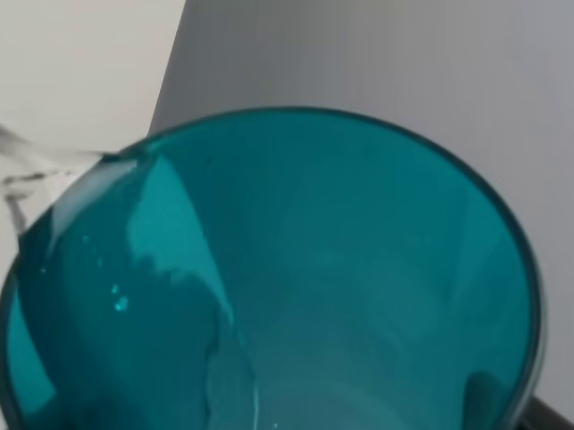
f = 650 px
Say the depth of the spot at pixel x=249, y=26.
~45.8 centimeters
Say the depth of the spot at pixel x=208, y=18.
~46.8 centimeters
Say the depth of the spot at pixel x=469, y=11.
~41.1 centimeters
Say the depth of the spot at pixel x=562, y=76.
~39.1 centimeters
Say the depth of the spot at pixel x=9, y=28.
~26.8 centimeters
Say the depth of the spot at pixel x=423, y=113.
~41.6 centimeters
